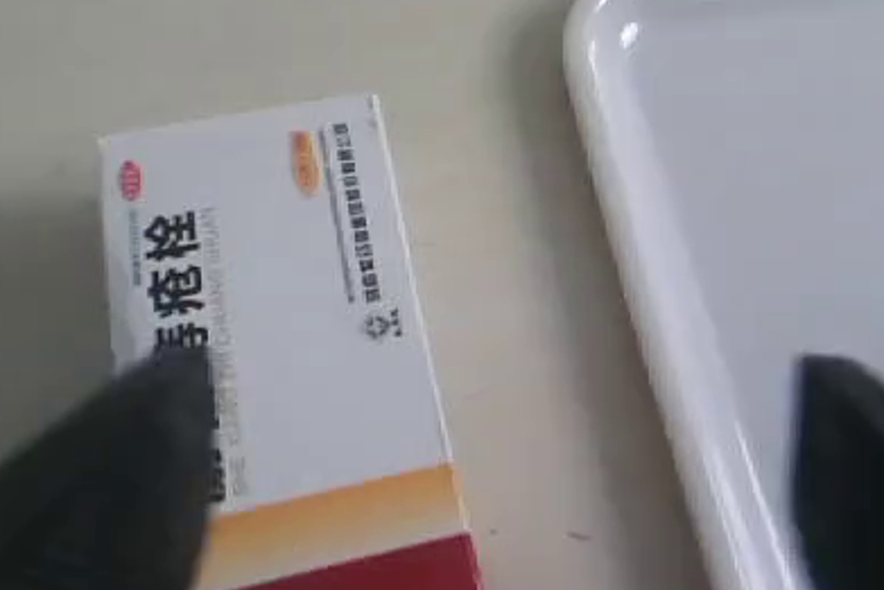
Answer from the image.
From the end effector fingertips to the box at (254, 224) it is 12 centimeters.
